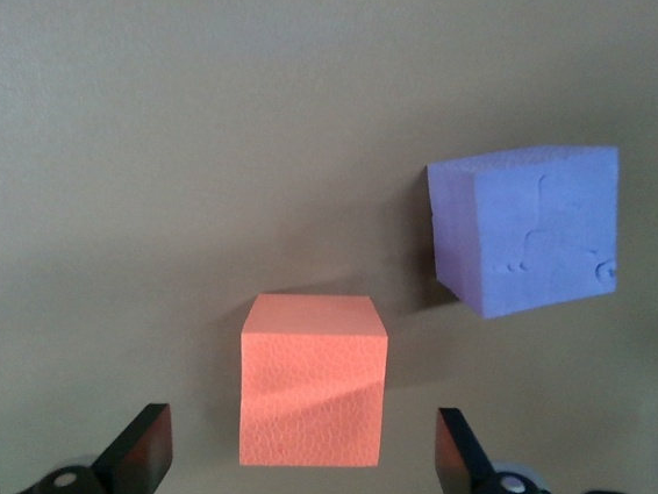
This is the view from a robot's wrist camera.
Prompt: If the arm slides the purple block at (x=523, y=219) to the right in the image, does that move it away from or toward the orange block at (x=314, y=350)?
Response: Away from.

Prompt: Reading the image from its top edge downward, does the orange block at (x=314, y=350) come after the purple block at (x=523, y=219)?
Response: Yes.

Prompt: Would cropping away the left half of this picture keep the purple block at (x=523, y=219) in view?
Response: Yes.

